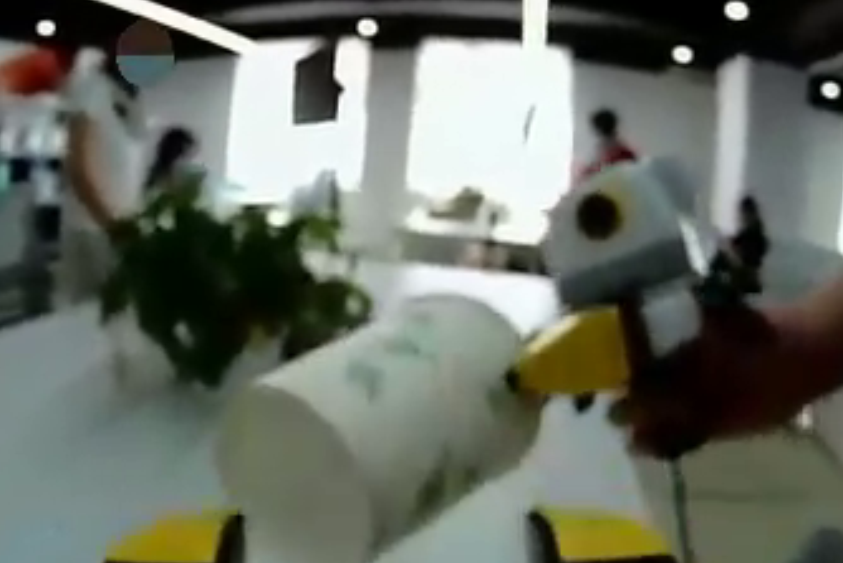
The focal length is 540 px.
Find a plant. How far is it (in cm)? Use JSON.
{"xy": [208, 284], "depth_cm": 64.7}
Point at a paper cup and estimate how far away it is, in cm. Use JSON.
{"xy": [349, 448], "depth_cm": 11.3}
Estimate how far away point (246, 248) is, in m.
0.697
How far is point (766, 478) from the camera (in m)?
1.865
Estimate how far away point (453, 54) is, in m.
4.985
